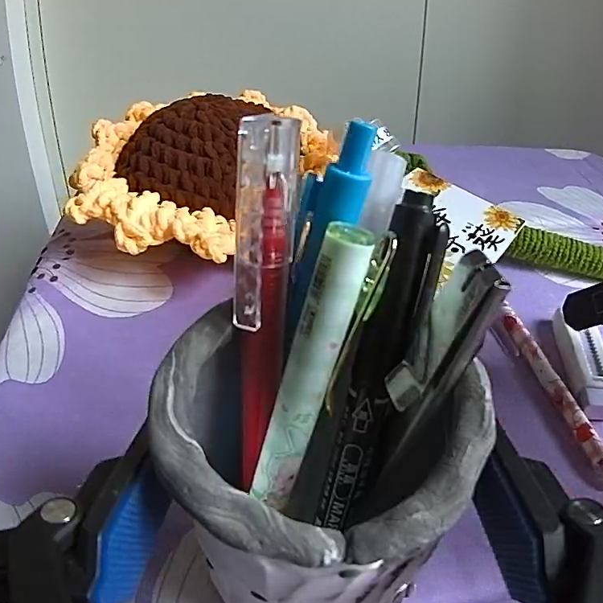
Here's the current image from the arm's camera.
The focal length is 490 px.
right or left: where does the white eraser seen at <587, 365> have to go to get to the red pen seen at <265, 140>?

left

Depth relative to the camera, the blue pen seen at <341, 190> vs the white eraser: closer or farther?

closer

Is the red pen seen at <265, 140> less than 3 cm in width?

yes

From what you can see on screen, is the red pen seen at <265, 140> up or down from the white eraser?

up

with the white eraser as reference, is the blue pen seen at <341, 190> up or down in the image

up

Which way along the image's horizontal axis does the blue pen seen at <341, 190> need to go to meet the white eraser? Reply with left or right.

right

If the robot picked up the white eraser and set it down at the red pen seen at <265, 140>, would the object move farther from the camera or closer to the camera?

closer

